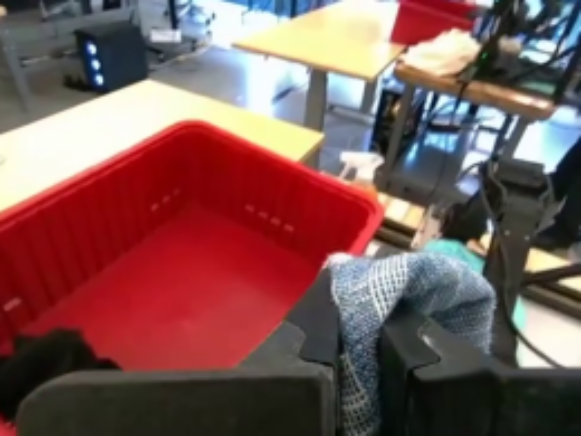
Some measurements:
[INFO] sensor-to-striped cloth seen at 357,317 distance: 0.077 m.
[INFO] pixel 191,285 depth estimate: 0.749 m.
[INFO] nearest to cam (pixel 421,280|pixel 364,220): Pixel 421,280.
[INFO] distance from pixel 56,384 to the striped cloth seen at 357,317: 0.054 m.
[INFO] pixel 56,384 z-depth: 0.037 m.
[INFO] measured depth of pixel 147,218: 0.794 m.
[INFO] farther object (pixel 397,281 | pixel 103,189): Pixel 103,189.
